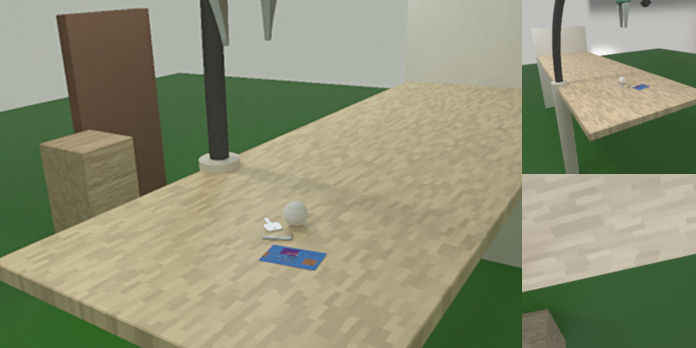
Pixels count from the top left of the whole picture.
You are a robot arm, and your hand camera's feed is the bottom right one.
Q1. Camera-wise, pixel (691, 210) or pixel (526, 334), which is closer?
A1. pixel (691, 210)

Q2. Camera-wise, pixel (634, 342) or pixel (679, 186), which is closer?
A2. pixel (679, 186)

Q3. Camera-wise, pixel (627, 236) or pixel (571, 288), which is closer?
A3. pixel (627, 236)

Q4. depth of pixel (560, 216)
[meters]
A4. roughly 0.475m

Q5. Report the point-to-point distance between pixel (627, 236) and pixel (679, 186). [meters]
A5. roughly 0.096m

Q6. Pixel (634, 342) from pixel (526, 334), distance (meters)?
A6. roughly 0.548m

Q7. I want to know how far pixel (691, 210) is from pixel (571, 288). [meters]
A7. roughly 1.113m

